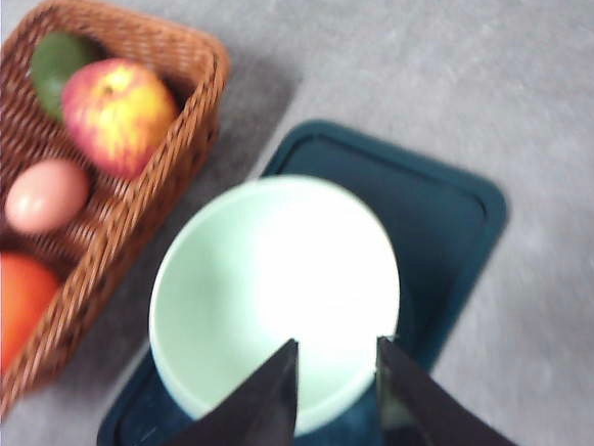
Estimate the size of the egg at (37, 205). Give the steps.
Real size ≈ 5.9 cm
Endpoints: (14, 229), (77, 166)
Size in pixels = √((77 - 14)² + (229 - 166)²) = 89 px
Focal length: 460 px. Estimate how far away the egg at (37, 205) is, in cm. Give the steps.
Distance from the camera = focal length × real size / size in pixels = 460 × 5.9 / 89 = 30.5 cm
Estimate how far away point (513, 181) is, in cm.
28.9
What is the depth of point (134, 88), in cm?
29.0
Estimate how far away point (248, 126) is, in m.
0.348
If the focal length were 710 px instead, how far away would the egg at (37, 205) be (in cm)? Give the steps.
Distance from the camera = focal length × real size / size in pixels = 710 × 5.9 / 89 = 47.1 cm
